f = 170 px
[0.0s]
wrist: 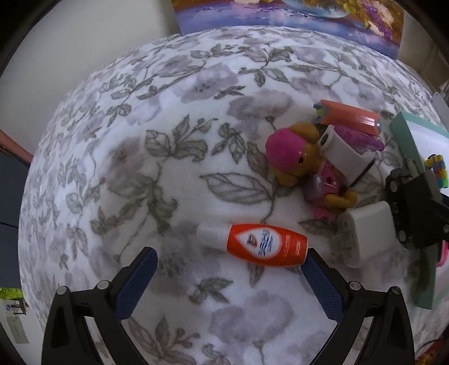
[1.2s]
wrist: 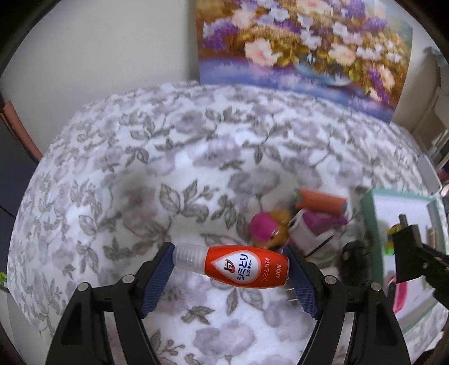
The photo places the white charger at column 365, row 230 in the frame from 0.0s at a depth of 3 inches.
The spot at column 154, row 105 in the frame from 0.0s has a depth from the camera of 7 inches.
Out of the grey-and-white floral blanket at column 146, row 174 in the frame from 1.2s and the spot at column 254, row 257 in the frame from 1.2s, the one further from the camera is the grey-and-white floral blanket at column 146, row 174 in the frame from 1.2s.
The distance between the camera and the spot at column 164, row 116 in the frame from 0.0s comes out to 7 inches.
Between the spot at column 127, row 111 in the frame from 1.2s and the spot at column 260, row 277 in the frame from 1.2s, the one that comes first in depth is the spot at column 260, row 277 in the frame from 1.2s.
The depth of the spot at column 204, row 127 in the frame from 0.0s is 6 inches.
